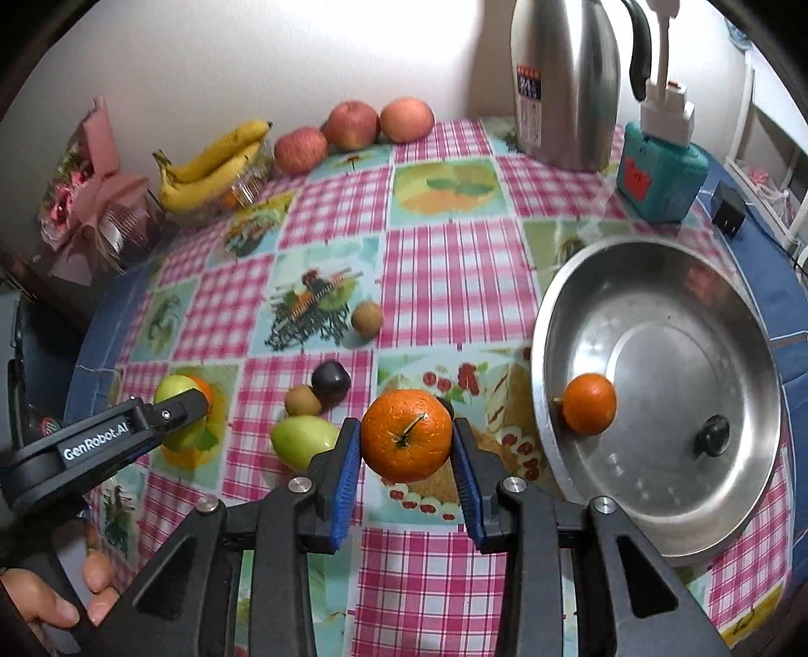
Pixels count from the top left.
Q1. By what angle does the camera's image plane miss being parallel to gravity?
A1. 58°.

